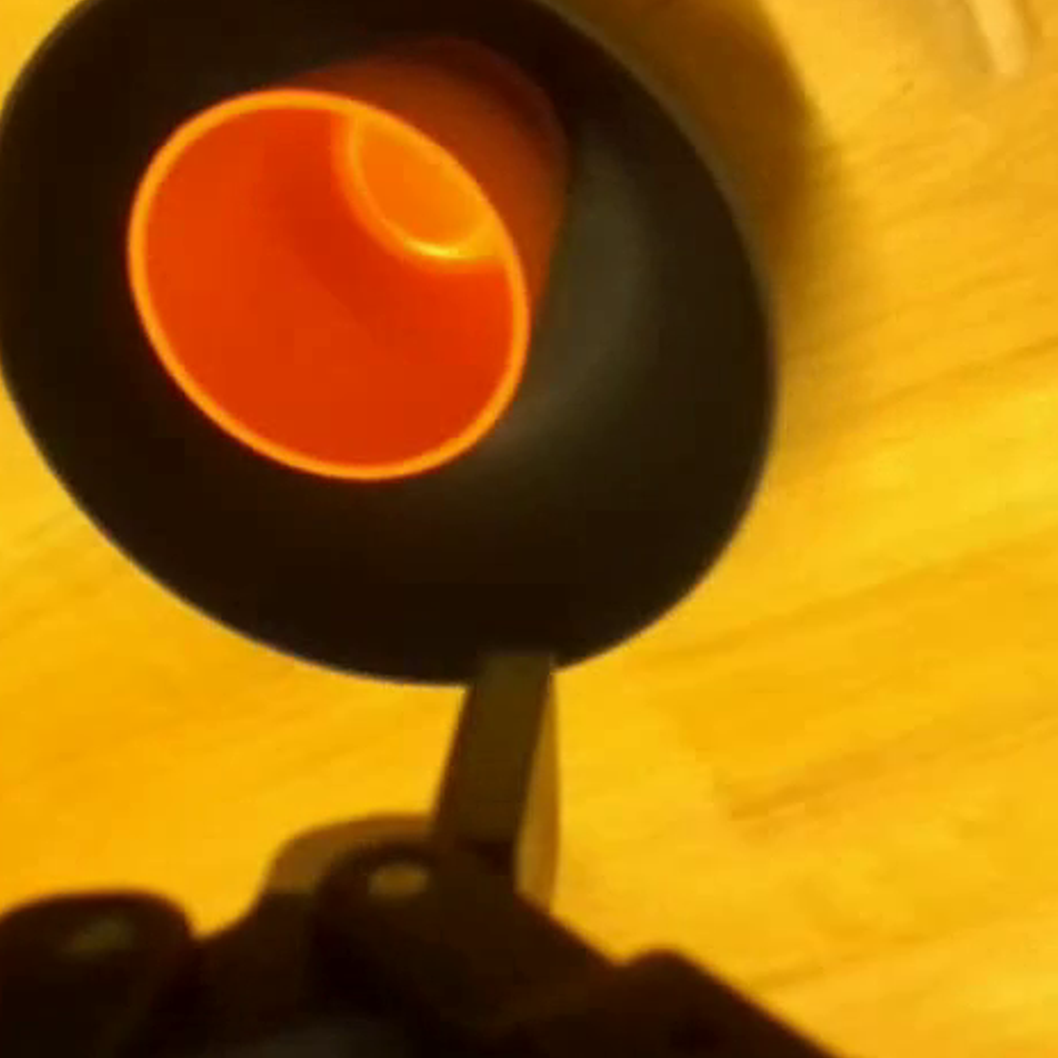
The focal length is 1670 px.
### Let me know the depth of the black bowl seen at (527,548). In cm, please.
approximately 41.6 centimetres

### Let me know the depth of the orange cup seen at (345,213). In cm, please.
approximately 38.5 centimetres

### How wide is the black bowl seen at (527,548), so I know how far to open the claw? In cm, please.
approximately 17.2 centimetres

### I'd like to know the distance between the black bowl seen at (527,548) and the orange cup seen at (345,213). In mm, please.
approximately 92 millimetres

